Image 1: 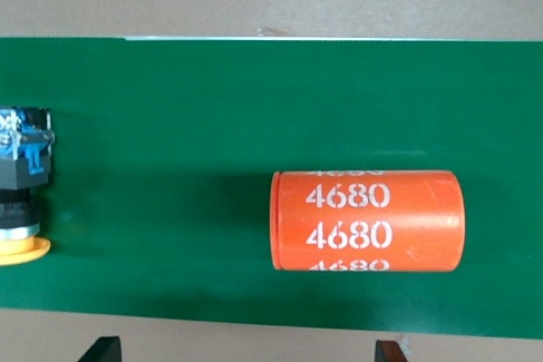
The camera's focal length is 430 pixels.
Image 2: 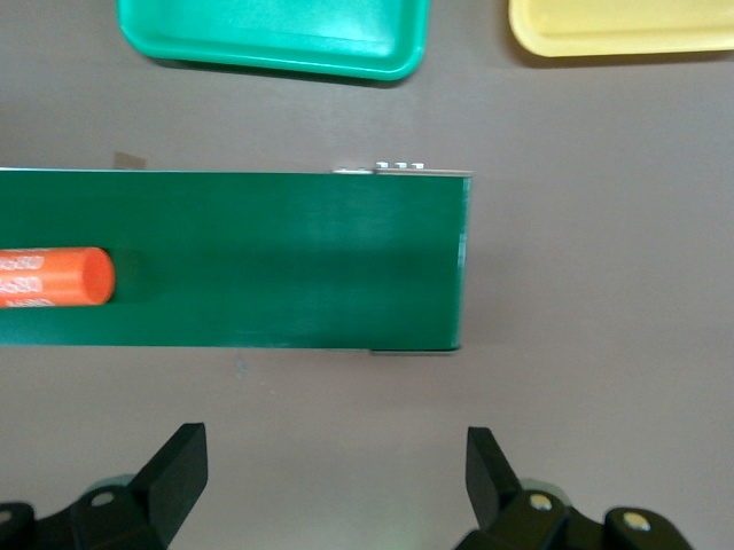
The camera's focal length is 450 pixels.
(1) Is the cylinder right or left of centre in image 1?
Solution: Right
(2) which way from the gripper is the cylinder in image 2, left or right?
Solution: Left
